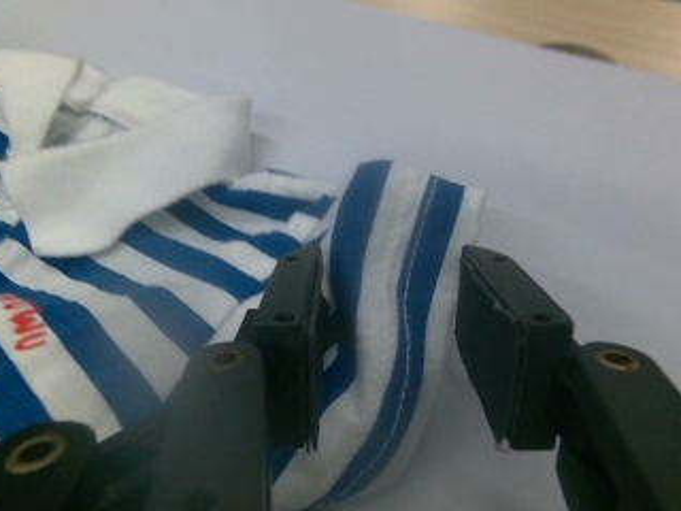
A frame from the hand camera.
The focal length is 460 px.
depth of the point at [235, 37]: 22.9 cm
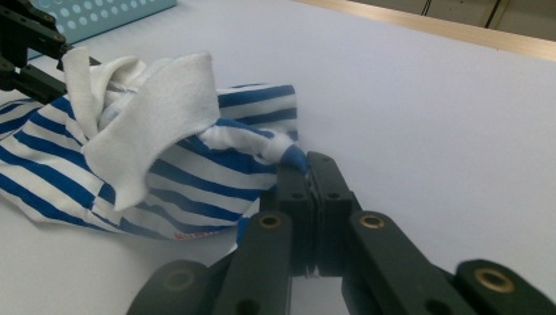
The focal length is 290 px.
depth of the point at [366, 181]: 19.7 cm
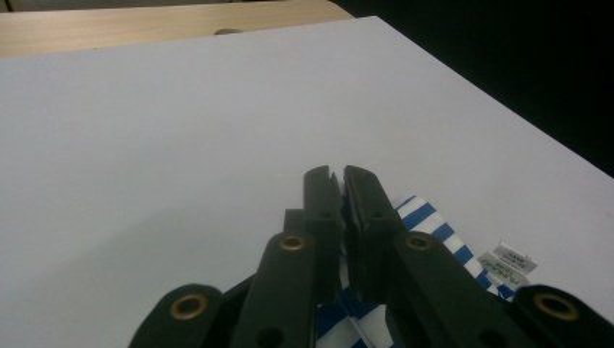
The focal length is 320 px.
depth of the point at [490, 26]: 68.2 cm
